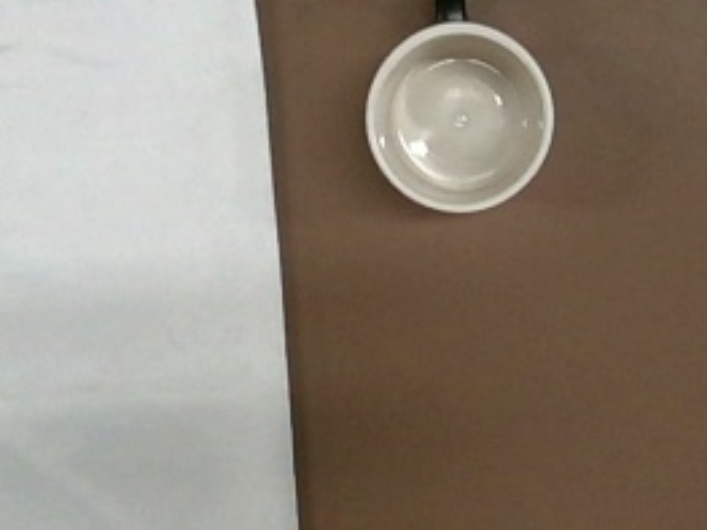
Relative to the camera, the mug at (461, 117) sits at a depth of 596 mm.
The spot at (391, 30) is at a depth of 601 mm.
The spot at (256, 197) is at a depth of 621 mm.
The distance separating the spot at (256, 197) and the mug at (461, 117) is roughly 129 mm.
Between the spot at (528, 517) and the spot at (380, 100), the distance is 264 mm.
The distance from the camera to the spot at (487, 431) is 622 mm.
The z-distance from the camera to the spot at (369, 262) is 619 mm.
